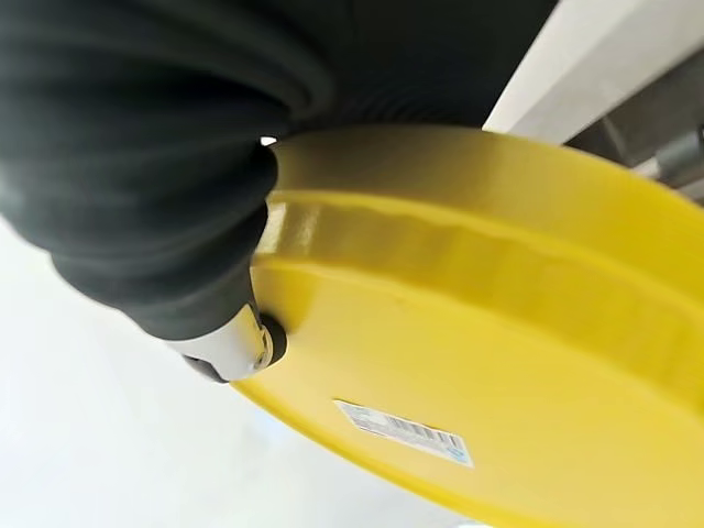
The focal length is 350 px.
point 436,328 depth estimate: 91 mm
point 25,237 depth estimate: 49 mm
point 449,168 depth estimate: 68 mm
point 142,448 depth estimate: 430 mm
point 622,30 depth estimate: 127 mm
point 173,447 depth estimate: 434 mm
